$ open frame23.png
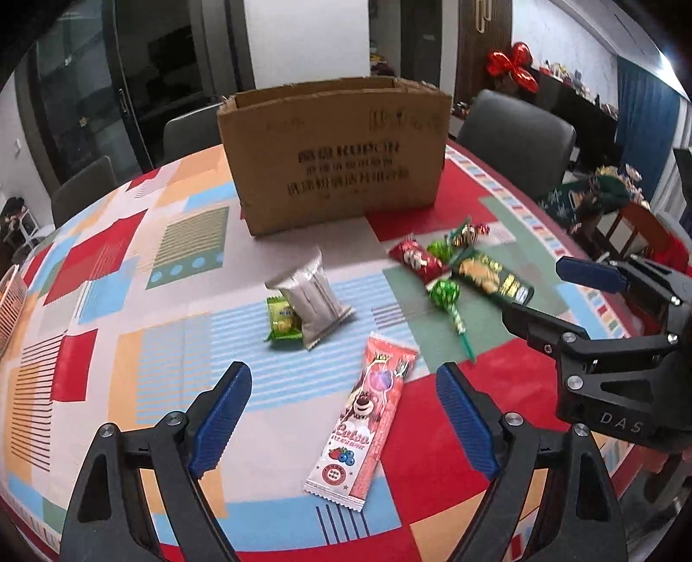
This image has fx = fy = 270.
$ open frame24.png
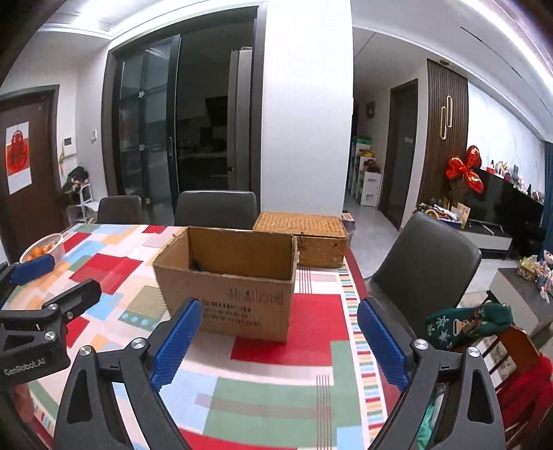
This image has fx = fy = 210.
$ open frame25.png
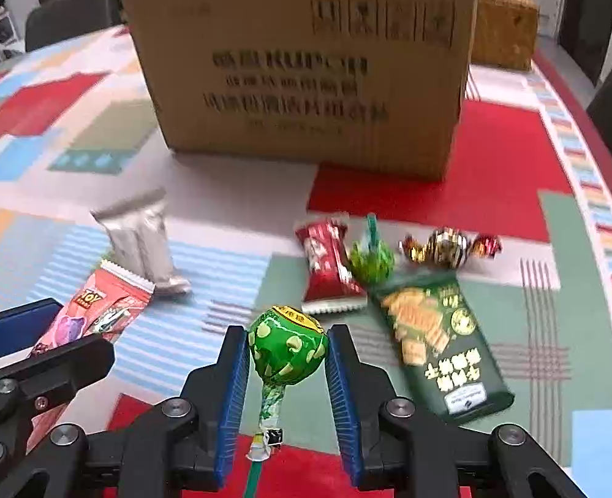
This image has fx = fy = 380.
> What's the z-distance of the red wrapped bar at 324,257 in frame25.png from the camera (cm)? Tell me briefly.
Maybe 20.8 centimeters.
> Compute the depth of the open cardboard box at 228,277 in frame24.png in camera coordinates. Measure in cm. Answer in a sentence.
It's about 28.9 centimeters away.
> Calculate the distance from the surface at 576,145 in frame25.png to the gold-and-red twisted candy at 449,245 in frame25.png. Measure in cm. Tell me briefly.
~22.7 centimeters
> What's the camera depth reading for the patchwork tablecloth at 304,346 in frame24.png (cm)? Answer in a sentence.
It's 35.3 centimeters away.
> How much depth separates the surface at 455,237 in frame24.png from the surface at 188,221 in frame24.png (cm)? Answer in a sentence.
The surface at 188,221 in frame24.png is 35.4 centimeters farther back.
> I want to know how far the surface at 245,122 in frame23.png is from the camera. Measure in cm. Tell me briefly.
18.7 centimeters, roughly.
